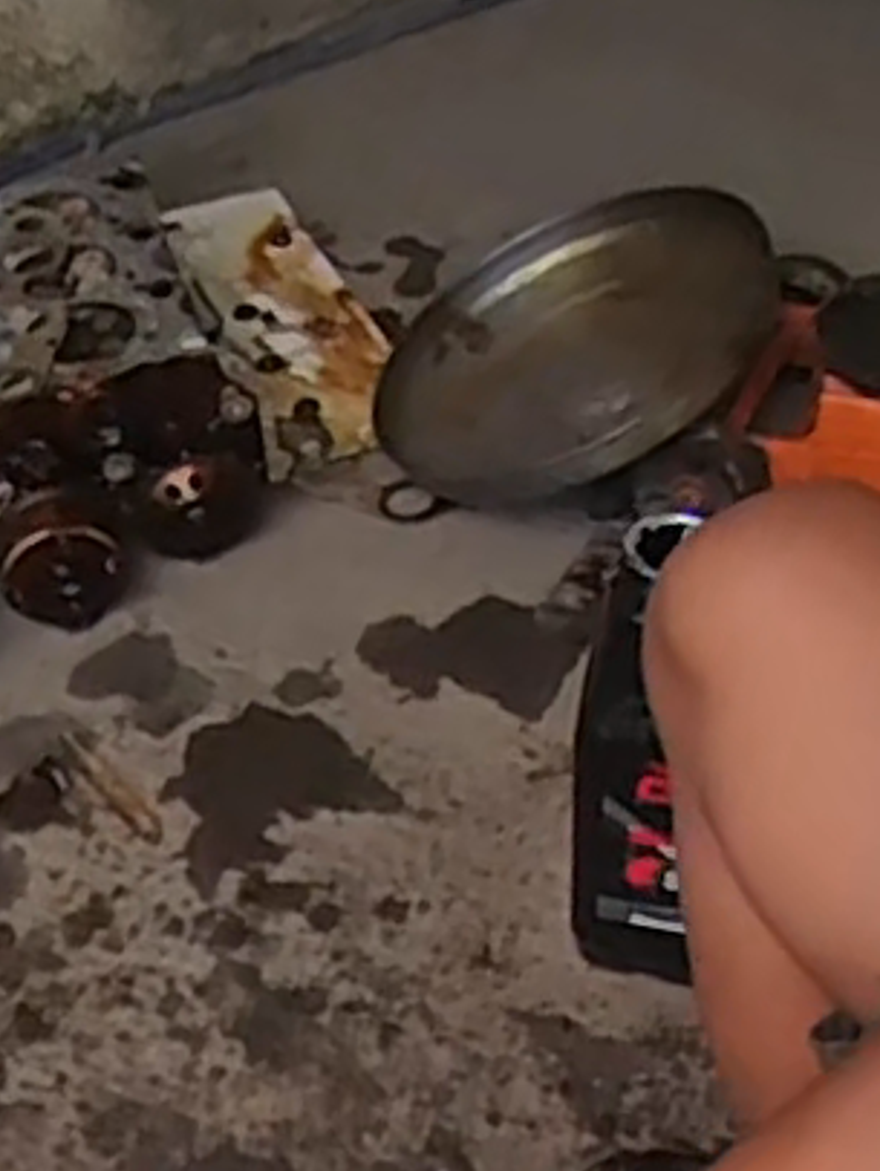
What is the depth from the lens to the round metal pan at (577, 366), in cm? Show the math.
Edge pixels: (380, 450), (776, 250)
Actual size across the view ≈ 33.7 cm
Size in pixels = sqrt((776 - 380)^2 + (450 - 250)^2) = 444 px
Focal length ≈ 1680 px
Depth = focal length * actual size / size in pixels = 1680 * 33.7 / 444 = 127.5 cm
